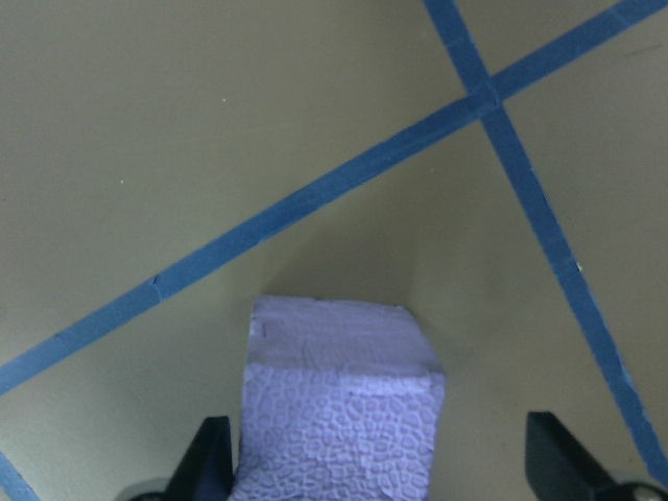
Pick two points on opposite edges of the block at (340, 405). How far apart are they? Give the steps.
Physical size ~ 5.4 cm
Edges: (243, 395), (438, 416)
Apparent size = sqrt((438 - 243)**2 + (416 - 395)**2) = 196 px
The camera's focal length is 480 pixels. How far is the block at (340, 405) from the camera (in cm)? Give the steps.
Distance from the camera = focal length * physical size / apparent size = 480 * 5.4 / 196 = 13.2 cm
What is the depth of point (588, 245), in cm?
19.0
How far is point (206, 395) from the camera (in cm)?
19.4
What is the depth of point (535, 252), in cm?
18.9
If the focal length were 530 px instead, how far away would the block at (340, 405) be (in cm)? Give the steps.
Distance from the camera = focal length * physical size / apparent size = 530 * 5.4 / 196 = 14.6 cm
